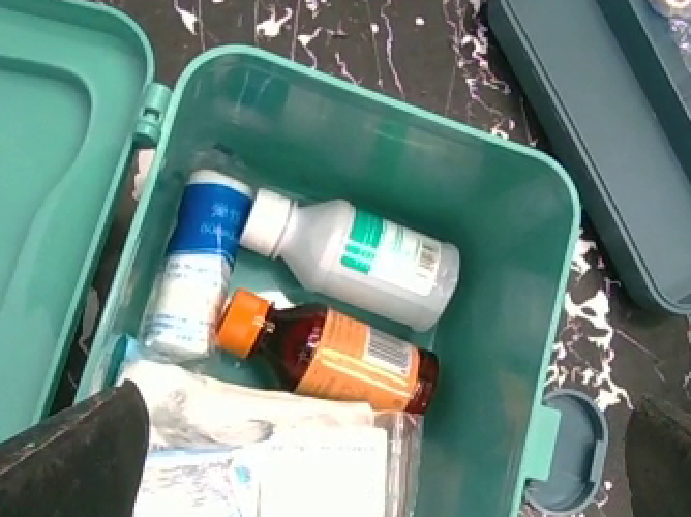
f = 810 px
Looking at this photo, what's the depth of pixel (596, 329)? -> 44.1 centimeters
What is the true 3D distance from pixel (663, 393) to pixel (379, 360)? -> 18.5 centimeters
which of pixel (663, 393) and pixel (379, 360) does the camera see from farther away -> pixel (663, 393)
camera to pixel (245, 23) distance pls -> 42.6 centimeters
From where the camera sits, does pixel (189, 515) lie nearer than pixel (350, 265)? -> yes
Along the viewing direction, how far away is pixel (429, 323)? -> 38.1 centimeters
How far does pixel (245, 23) sit from pixel (596, 329)? -> 24.8 centimeters
